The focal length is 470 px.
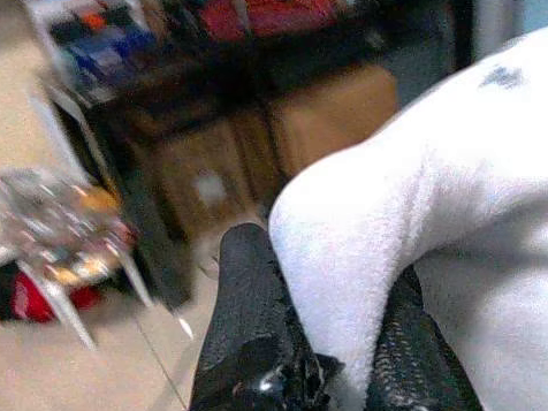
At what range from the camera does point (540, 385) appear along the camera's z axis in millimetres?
86

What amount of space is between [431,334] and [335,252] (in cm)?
1.6

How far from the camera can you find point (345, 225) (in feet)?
0.207

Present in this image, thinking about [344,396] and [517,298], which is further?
[517,298]

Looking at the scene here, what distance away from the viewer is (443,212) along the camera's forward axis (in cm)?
7.4

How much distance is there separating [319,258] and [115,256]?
4.057 feet

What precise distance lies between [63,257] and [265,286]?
1246 mm

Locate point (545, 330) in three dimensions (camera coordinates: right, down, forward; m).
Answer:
(0.050, 0.023, 0.086)

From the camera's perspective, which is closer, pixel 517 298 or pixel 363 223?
pixel 363 223

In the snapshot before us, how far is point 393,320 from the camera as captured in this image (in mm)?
62

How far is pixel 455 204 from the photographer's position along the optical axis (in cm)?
7.6

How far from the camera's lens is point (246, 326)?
63mm

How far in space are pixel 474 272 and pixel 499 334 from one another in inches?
0.49

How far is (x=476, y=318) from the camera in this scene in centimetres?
9.1

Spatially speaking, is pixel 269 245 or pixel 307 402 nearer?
pixel 307 402

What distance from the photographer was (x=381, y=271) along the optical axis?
6.1 cm

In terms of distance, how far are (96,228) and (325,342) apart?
1231 mm

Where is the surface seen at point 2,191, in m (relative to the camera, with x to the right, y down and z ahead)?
(-0.725, -0.037, 1.254)

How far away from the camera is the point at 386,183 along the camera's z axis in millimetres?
68

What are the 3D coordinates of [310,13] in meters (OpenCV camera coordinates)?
(0.084, -0.445, 1.089)

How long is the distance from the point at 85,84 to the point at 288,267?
126.0cm
